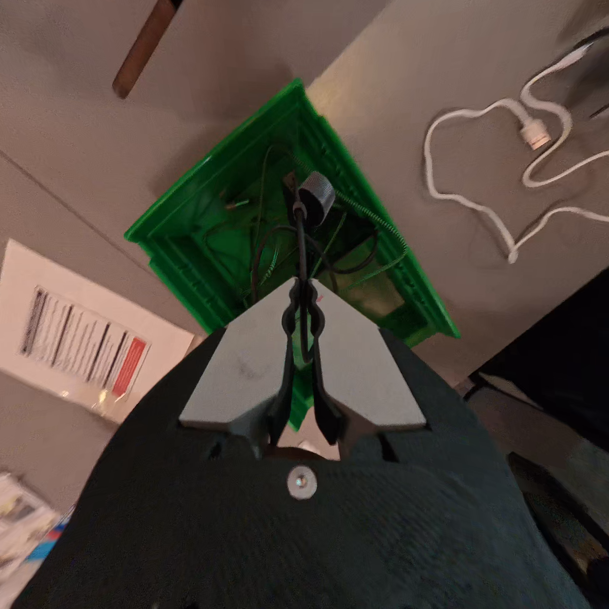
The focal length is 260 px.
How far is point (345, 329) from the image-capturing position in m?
0.094

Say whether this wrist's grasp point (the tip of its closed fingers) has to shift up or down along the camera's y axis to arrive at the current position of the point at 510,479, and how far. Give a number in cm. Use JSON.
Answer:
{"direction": "down", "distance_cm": 5.2}

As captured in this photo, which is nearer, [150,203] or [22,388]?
[150,203]

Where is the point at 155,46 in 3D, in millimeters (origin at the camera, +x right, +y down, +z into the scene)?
(-167, -290, 287)

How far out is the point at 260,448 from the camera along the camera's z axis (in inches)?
2.95

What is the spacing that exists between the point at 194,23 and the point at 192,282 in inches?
11.13

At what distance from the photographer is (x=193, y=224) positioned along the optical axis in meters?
0.314

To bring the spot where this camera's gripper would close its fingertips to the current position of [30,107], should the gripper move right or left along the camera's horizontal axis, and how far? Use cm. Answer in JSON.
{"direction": "left", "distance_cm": 32.9}

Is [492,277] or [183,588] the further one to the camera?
[492,277]

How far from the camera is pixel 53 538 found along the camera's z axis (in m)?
0.276

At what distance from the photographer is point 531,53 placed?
10.86 inches

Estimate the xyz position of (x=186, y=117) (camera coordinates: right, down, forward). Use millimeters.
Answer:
(-140, -223, 304)

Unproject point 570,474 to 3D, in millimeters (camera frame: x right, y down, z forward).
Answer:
(1338, 857, 1287)

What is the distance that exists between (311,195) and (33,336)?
502 mm

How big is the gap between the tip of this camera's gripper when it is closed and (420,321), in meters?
0.230

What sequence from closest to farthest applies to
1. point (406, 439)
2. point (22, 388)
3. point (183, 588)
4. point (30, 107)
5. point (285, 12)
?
point (183, 588) < point (406, 439) < point (285, 12) < point (30, 107) < point (22, 388)

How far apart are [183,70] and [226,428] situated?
0.394 metres

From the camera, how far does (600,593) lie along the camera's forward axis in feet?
0.987

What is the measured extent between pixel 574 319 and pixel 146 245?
2.028 ft

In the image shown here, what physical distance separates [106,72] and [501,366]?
80.9 centimetres

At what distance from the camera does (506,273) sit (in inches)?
13.38

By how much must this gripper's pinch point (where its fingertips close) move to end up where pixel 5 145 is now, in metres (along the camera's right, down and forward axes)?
(-0.373, -0.184, 0.167)

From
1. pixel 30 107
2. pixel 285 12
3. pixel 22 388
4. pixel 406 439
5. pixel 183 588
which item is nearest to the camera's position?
pixel 183 588

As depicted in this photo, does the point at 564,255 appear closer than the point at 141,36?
No

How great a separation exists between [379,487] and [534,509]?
198.5 centimetres

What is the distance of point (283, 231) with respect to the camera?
33.1 cm

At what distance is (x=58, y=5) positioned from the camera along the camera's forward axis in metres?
0.279
